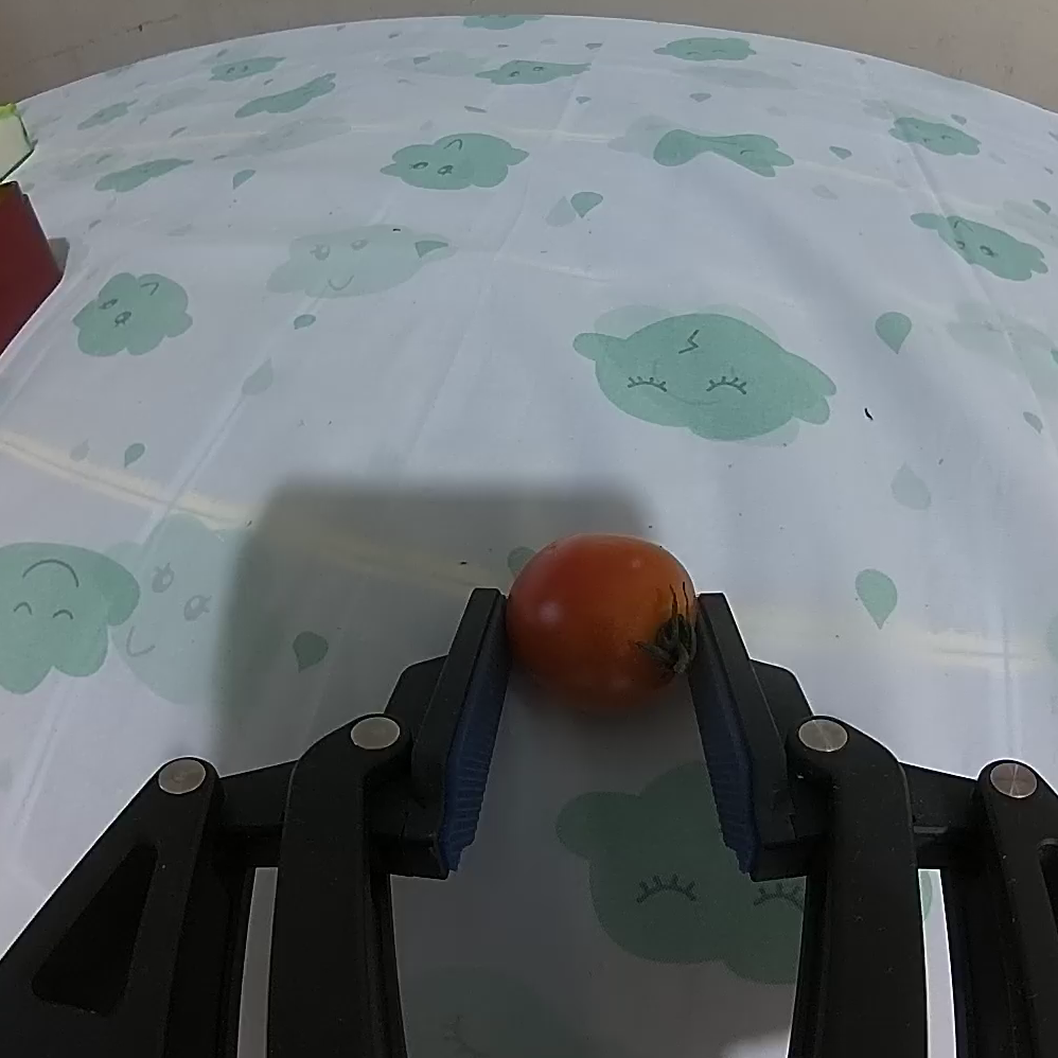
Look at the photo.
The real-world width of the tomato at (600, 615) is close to 3.2 cm.
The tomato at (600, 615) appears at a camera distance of 10.3 cm.
